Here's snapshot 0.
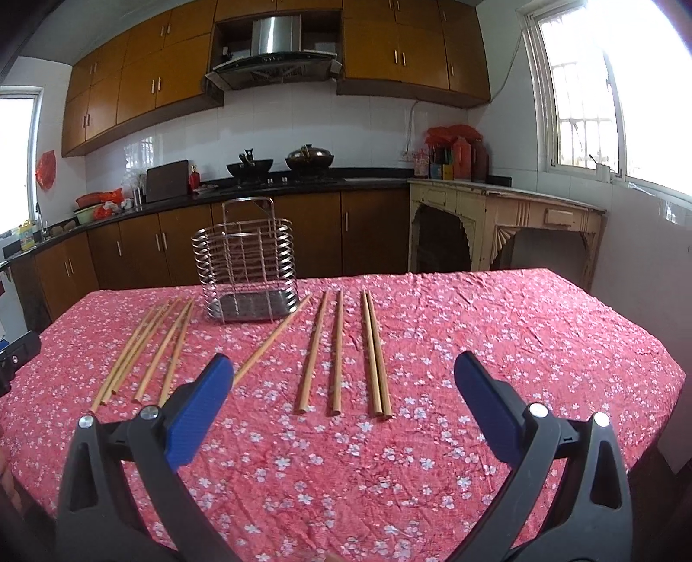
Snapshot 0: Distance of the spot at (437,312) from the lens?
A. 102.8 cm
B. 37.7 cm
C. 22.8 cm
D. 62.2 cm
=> B
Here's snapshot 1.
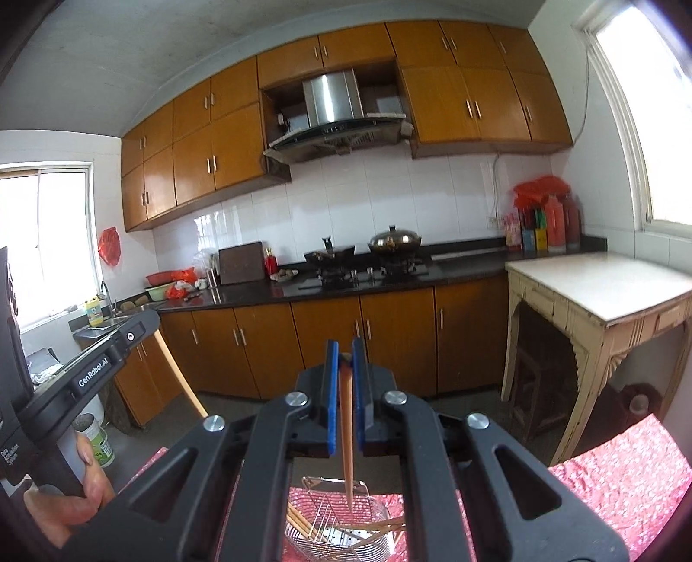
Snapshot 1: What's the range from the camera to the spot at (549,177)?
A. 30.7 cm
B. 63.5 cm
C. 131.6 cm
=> C
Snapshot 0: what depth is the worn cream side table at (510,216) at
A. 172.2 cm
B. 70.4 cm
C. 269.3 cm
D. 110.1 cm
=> B
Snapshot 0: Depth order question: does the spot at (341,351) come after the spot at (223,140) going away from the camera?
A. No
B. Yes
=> A
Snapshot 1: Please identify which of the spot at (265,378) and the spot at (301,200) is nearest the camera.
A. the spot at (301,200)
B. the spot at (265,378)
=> B
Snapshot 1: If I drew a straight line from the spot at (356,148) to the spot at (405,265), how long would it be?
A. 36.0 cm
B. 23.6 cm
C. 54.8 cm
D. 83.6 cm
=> D
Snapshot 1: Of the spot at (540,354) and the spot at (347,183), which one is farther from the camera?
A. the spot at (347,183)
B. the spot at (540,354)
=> A
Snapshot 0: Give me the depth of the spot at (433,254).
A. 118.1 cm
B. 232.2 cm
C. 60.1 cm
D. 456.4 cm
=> A
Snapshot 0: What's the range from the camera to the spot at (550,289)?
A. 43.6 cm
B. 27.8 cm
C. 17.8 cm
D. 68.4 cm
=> A
